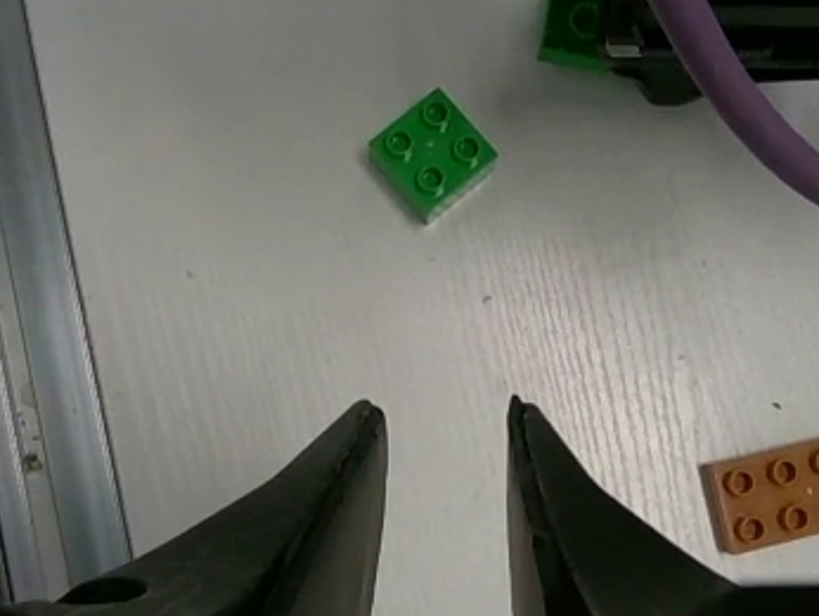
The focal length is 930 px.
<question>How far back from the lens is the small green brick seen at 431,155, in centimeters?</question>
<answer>31.3</answer>
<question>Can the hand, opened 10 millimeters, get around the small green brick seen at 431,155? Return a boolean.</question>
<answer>false</answer>
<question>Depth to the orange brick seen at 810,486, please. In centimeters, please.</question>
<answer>32.1</answer>
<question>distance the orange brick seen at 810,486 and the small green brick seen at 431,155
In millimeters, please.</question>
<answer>173</answer>
